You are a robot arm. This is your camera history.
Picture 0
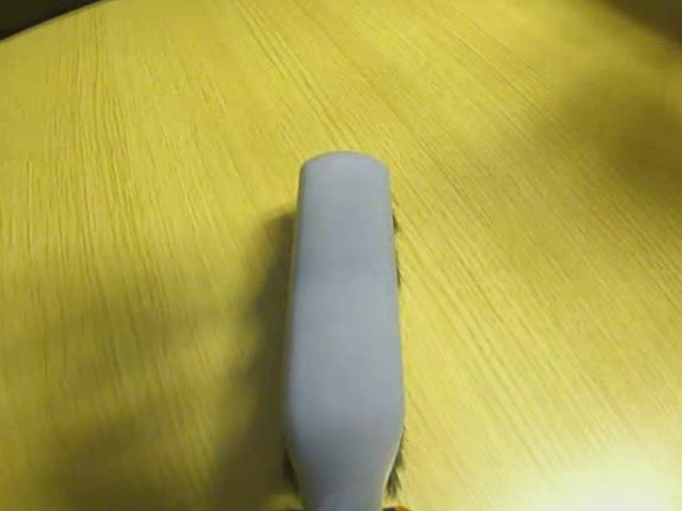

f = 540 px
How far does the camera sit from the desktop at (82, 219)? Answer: 25.3 cm
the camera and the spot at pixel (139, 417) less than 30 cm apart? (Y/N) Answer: Y
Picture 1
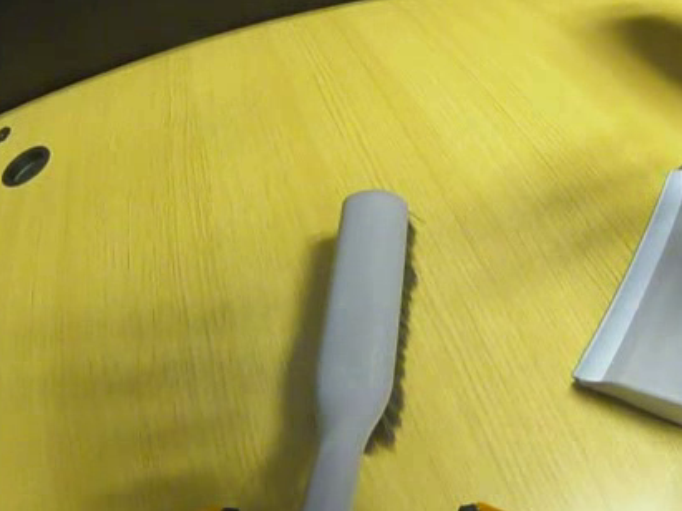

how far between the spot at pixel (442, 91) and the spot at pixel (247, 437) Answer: 33.4 cm
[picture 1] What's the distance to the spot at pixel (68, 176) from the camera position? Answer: 40.9 cm
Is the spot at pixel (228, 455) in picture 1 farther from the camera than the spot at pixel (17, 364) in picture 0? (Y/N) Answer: Y
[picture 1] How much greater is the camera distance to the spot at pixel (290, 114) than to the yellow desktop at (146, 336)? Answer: 11.4 cm
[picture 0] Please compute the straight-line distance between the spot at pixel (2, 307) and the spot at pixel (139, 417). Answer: 10.3 cm
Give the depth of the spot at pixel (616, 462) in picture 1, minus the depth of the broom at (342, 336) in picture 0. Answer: 7.1 cm
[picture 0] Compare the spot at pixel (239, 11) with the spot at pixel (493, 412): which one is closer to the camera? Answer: the spot at pixel (493, 412)
